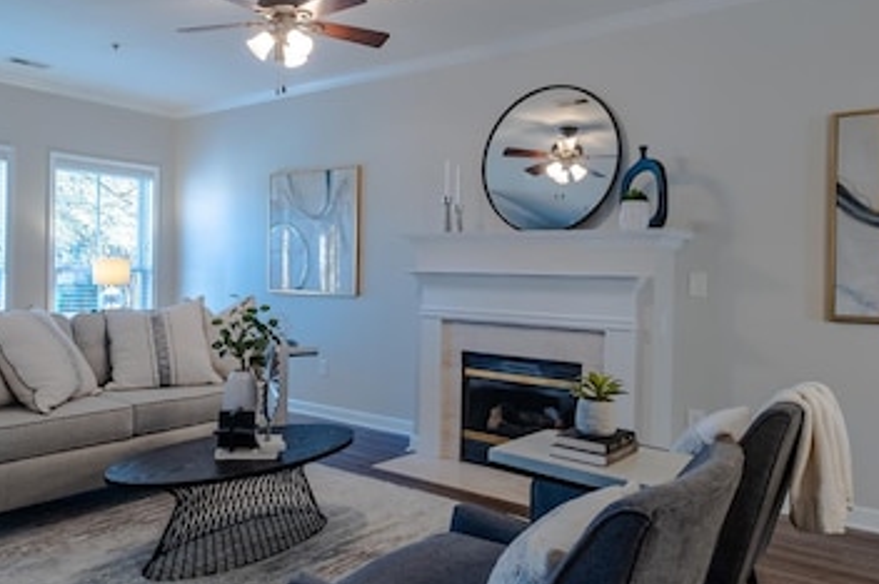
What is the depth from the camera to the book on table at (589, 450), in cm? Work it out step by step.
Opposite edges: (550, 446), (639, 446)
Real size across the line of sight ≈ 30.5 cm
Size in pixels = 639 - 550 = 89 px
Focal length ≈ 720 px
Depth = focal length × real size / size in pixels = 720 × 30.5 / 89 = 246.7 cm
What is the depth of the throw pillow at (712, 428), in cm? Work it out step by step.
Opposite edges: (672, 445), (752, 413)
Real size across the line of sight ≈ 23.7 cm
Size in pixels = √((752 - 672)² + (445 - 413)²) = 86 px
Depth = focal length × real size / size in pixels = 720 × 23.7 / 86 = 198.4 cm
